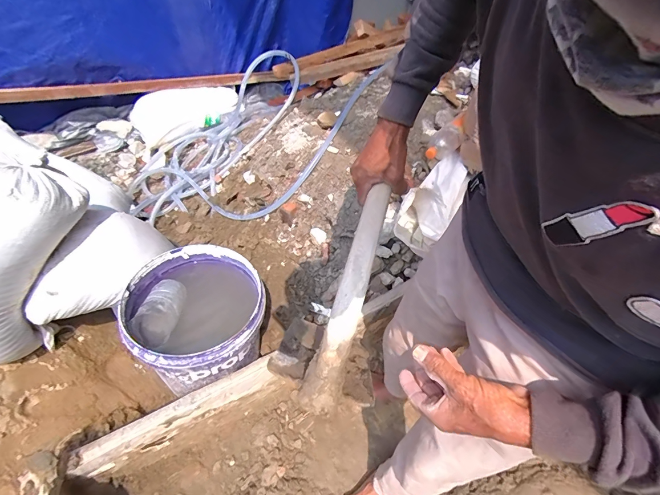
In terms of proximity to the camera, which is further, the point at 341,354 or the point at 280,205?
the point at 280,205

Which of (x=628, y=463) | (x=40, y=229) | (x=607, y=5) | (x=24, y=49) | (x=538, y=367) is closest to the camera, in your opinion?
(x=607, y=5)

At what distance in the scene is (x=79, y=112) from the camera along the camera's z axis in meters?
1.47

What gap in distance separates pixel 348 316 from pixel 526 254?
22.8cm

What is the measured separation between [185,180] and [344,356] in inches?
47.71

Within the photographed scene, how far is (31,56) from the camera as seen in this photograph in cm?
127.0

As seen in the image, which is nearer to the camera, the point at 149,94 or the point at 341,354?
the point at 341,354

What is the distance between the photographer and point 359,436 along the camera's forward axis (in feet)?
3.19

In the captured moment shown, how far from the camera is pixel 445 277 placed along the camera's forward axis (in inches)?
19.75

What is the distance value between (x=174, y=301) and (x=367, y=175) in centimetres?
55.4

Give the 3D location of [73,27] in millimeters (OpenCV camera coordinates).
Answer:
(-1035, -889, 1335)

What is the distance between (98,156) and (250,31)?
1013mm

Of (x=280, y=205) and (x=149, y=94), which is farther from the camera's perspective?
(x=149, y=94)

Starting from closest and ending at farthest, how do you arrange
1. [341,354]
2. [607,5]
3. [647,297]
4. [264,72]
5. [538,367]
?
[607,5] < [647,297] < [538,367] < [341,354] < [264,72]

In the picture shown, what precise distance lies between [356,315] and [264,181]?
0.89 m

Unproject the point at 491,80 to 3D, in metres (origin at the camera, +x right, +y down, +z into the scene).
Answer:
(0.128, -0.132, 0.262)

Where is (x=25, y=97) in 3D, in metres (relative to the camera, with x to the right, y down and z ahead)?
(-1.226, -0.606, 1.335)

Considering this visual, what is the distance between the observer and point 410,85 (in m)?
0.44

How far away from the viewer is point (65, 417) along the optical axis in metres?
0.80

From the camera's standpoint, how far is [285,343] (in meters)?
0.60

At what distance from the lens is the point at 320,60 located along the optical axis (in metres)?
1.47

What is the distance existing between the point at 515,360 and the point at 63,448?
2.921 ft

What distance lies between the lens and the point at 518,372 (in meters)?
0.38
